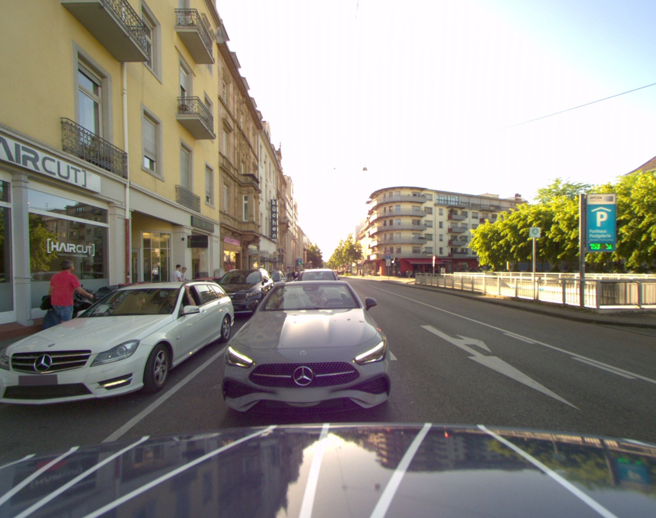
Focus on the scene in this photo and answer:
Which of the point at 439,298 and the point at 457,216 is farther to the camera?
the point at 457,216

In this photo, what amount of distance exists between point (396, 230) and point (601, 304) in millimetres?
53004

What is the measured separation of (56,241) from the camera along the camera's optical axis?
11.1 m

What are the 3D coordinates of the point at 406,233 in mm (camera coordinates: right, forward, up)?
(15771, 61491, 5031)

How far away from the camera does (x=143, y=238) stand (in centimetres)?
1553

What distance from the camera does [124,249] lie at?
393 inches

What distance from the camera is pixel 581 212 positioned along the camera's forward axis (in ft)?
34.3

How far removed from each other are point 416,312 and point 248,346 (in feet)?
29.9

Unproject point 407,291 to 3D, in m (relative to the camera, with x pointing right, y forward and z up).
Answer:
(5.85, 22.18, -2.42)

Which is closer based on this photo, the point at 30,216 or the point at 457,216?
the point at 30,216

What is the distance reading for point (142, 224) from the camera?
1340cm

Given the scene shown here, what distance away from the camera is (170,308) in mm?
5412

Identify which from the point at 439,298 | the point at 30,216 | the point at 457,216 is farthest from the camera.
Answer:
the point at 457,216

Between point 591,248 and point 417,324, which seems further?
point 591,248

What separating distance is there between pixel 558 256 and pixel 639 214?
792 centimetres

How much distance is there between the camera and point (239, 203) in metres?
23.9

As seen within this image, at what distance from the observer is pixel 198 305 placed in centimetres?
564

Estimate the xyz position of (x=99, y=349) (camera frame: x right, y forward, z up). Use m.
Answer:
(-2.76, 3.57, -1.10)

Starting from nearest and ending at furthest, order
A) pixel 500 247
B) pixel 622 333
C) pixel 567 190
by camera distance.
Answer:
pixel 622 333 < pixel 500 247 < pixel 567 190

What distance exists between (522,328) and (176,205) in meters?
13.9

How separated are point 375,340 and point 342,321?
64 centimetres

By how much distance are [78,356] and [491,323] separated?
9.70 m

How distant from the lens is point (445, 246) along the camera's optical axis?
6582 cm
